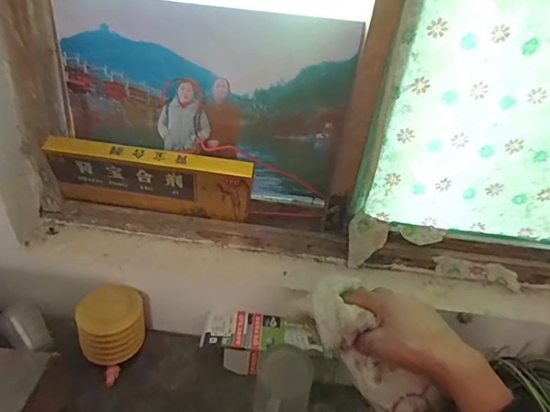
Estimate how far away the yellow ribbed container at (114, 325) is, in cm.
64.5
